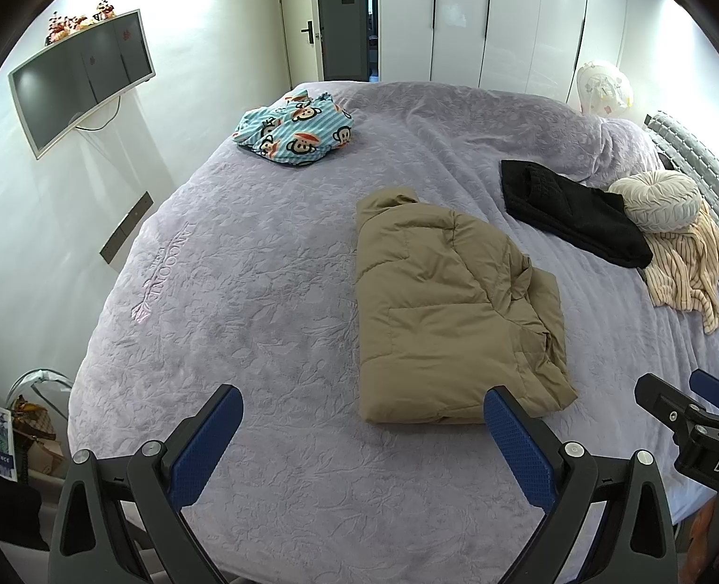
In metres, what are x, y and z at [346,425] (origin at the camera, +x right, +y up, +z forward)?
(-0.018, -0.178, 0.357)

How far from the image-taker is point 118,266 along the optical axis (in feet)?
3.533

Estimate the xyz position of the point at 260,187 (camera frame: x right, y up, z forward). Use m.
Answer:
(-0.252, 0.267, 0.675)

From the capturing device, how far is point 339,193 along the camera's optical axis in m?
0.645

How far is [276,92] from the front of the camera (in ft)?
6.996

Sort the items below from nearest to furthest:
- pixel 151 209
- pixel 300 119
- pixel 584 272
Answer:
pixel 584 272, pixel 300 119, pixel 151 209

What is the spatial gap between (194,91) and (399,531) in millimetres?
2142

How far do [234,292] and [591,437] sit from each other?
0.670 meters

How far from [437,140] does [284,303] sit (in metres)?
0.702

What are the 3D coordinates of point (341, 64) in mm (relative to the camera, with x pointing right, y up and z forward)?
(-145, 1845, 1804)

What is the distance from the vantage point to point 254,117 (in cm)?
75.2

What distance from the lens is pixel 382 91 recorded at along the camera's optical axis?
908mm

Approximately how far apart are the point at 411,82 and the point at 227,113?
146.2 cm

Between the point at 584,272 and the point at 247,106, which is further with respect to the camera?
the point at 247,106

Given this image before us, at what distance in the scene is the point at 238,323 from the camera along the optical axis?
1.474 ft

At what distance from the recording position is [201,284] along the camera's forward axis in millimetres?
492

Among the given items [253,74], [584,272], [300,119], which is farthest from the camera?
[253,74]

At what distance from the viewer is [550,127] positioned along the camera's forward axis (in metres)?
0.737

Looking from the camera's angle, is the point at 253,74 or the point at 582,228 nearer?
the point at 582,228

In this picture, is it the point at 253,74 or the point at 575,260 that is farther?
the point at 253,74

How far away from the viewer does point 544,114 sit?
2.405 ft

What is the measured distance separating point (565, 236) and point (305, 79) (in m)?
2.415

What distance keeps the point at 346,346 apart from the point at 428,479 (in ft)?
0.740
